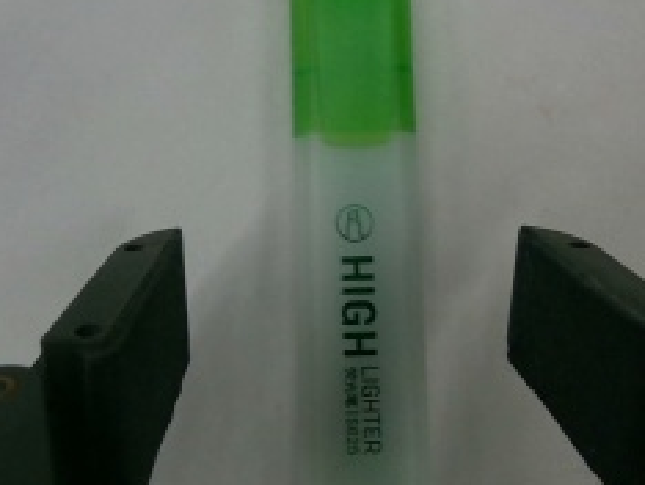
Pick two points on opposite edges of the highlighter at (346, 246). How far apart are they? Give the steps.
Actual size ≈ 2.6 cm
Edges: (300, 248), (416, 245)
Size in pixels = √((416 − 300)² + (248 − 245)²) = 116 px
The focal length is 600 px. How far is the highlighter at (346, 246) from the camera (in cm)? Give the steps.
Distance = focal length × actual size / size in pixels = 600 × 2.6 / 116 = 13.4 cm
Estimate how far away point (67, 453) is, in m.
0.07
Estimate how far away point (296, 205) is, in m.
0.14
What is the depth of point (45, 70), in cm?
14.1
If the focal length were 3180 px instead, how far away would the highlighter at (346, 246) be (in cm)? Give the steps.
Distance = focal length × actual size / size in pixels = 3180 × 2.6 / 116 = 71.3 cm
